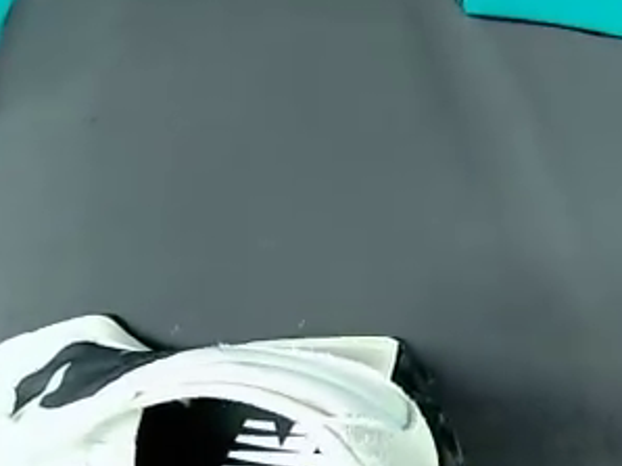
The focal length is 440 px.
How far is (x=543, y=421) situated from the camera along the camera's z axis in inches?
6.54

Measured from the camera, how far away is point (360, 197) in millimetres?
205

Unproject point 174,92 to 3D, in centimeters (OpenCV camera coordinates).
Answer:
(-8.2, -8.3, 24.2)

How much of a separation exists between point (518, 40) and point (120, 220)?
0.24m

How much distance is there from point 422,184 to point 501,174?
3.9 cm

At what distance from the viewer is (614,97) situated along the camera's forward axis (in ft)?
0.63

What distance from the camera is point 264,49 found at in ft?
0.77

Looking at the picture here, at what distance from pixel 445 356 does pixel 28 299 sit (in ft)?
0.82

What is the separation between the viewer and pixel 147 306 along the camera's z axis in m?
0.22

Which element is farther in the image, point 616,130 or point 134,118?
point 134,118

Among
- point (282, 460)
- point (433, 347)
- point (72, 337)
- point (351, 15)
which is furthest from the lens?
point (351, 15)

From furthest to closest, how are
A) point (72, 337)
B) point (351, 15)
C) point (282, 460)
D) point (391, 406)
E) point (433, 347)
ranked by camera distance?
point (351, 15) → point (72, 337) → point (433, 347) → point (282, 460) → point (391, 406)

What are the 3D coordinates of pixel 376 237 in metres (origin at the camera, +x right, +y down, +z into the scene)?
(0.030, 0.002, 0.199)

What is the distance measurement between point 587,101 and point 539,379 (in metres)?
0.15

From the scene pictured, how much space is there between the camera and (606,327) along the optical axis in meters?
0.17

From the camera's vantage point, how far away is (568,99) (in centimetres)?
19.5

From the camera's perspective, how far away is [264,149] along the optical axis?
0.723 feet

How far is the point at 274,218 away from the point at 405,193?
2.48 inches

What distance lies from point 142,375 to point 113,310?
121 mm

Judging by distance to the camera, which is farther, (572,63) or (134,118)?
(134,118)

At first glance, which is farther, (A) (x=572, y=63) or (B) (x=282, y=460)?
(A) (x=572, y=63)

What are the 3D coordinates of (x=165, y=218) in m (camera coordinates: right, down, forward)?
(-0.077, -0.010, 0.225)

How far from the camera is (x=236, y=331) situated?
0.671 feet
